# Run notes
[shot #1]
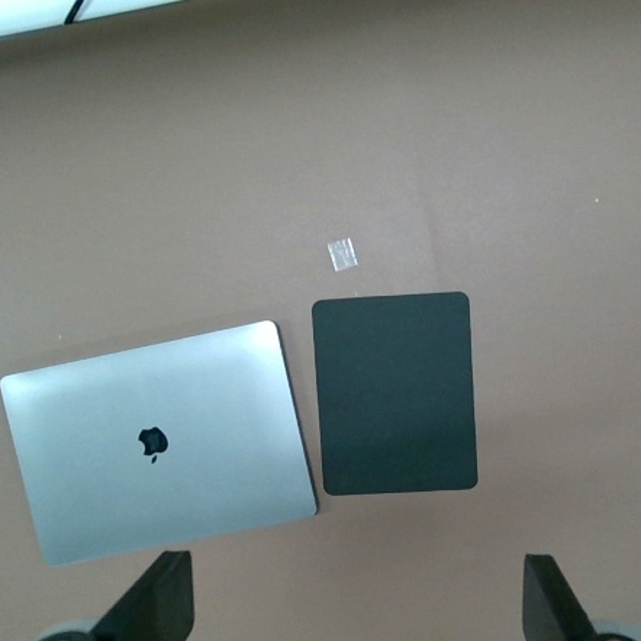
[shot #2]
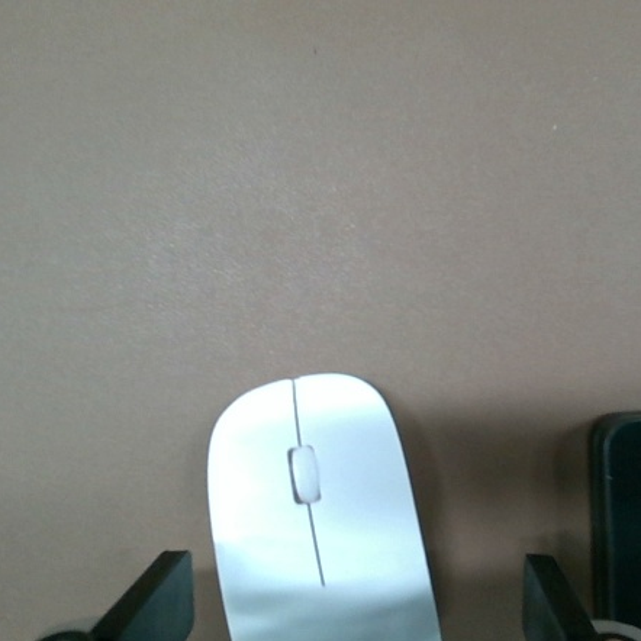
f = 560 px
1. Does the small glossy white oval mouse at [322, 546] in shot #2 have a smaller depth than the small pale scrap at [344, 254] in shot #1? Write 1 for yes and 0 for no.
1
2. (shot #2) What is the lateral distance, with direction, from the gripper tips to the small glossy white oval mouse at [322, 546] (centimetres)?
1.0 centimetres left
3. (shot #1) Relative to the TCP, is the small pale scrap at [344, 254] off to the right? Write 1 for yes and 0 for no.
0
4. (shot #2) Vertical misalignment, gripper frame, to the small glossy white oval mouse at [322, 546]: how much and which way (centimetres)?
0.9 centimetres up
